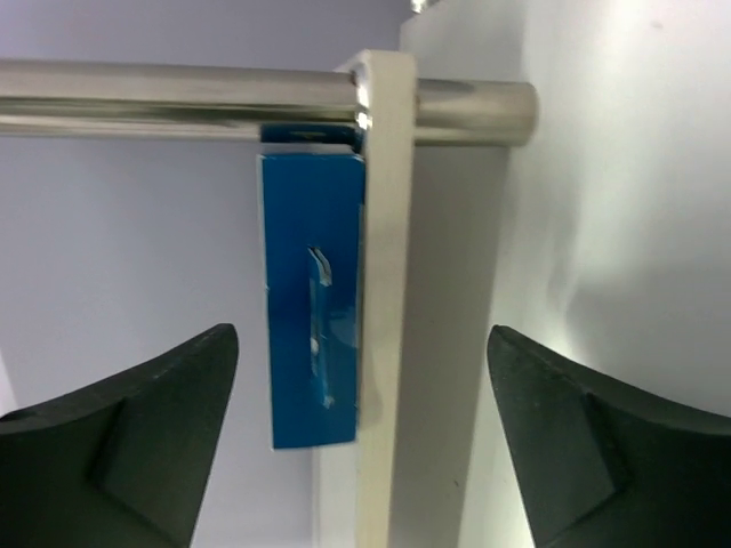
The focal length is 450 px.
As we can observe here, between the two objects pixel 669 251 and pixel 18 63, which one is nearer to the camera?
pixel 669 251

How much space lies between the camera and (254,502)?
1.517 ft

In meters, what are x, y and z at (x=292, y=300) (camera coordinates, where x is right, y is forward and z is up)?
(-0.025, 0.160, -0.010)

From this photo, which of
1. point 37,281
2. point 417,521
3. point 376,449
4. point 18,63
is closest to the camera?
point 18,63

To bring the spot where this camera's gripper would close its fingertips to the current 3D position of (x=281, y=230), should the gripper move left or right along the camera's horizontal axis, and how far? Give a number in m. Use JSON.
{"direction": "left", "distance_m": 0.024}

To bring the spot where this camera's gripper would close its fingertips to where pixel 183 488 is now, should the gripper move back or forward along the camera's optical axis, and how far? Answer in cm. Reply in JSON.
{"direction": "back", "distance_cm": 4.3}

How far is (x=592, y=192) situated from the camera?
138 millimetres

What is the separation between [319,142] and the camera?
0.160 meters

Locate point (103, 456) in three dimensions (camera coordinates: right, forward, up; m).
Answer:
(-0.044, 0.075, -0.031)

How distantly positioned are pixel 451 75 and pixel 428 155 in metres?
0.049

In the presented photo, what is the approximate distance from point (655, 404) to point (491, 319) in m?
0.125

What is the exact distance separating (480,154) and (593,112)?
2.98 inches

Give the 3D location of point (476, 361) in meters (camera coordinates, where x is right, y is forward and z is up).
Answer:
(0.055, 0.219, -0.043)

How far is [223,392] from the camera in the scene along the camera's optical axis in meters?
0.135

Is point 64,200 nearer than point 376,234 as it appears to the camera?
No

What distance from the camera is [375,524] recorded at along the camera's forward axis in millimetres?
205

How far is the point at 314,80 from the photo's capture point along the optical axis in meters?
0.150

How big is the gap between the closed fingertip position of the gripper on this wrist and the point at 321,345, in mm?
19

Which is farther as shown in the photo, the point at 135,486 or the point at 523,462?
the point at 523,462

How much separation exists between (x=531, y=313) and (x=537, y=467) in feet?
0.252

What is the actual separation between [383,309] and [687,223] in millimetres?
99

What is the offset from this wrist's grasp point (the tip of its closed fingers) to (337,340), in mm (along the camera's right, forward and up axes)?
(-7, 17, -7)

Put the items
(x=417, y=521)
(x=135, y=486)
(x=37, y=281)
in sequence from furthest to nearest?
(x=37, y=281) → (x=417, y=521) → (x=135, y=486)

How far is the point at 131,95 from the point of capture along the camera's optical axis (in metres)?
0.138

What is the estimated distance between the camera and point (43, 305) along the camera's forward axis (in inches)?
13.96

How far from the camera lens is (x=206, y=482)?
122 mm

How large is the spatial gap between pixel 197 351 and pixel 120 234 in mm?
277
